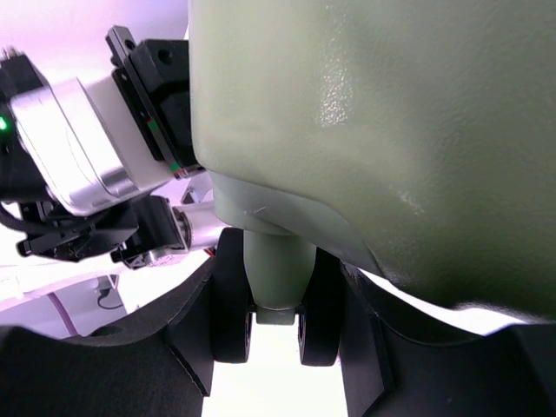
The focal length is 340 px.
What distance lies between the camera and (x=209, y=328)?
0.11 meters

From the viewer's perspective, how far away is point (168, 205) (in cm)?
42.0

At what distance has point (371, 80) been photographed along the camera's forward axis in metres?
0.06

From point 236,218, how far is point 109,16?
575mm

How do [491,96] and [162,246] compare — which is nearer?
[491,96]

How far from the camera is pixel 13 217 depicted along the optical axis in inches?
8.35

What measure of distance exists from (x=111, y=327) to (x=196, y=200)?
18.41 inches

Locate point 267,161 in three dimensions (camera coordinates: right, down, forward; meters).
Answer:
(-0.004, -0.011, 0.075)

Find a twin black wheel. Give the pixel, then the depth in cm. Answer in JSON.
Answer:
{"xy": [233, 304], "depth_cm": 11.3}

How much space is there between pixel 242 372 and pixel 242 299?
1.558 feet

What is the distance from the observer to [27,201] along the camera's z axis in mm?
191

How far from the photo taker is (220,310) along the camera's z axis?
0.371 ft

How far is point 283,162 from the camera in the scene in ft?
0.24

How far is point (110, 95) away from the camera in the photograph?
16.1 cm

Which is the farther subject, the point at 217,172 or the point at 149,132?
the point at 149,132

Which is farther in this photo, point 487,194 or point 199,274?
point 199,274

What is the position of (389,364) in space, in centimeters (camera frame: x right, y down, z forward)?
(2.1, 3.0, 6.7)
